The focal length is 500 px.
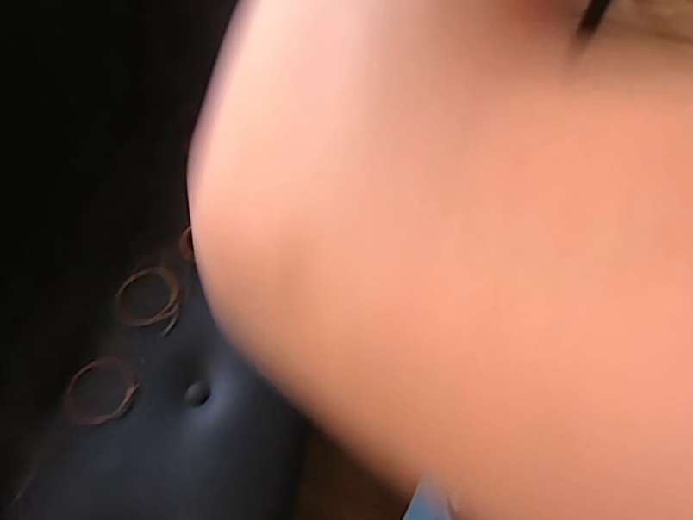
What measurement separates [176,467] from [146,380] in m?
0.083

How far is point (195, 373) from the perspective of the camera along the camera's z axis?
47.0 centimetres

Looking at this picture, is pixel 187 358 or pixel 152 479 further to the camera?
pixel 187 358

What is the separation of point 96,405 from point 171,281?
5.18 inches

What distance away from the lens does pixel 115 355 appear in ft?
1.540

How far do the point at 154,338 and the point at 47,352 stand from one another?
0.366 feet

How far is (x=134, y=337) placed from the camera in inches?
18.45

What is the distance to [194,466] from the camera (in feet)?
1.446

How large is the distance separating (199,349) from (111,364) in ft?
0.266

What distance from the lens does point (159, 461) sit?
435 millimetres

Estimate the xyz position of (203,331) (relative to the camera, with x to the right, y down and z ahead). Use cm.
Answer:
(-13.9, 6.9, 48.2)

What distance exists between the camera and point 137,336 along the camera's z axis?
0.469 metres

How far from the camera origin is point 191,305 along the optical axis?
48.8 centimetres

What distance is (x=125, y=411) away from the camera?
447 mm

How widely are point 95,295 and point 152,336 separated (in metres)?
0.088

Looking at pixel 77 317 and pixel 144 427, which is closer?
pixel 144 427

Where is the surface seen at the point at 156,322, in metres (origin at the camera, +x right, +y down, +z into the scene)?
(-0.183, 0.060, 0.478)

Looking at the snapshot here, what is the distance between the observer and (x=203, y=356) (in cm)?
47.6

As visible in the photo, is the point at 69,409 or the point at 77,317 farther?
the point at 77,317

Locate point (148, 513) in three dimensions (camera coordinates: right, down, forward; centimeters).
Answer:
(-16.7, 21.4, 41.8)

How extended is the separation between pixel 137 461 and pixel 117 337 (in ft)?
0.379
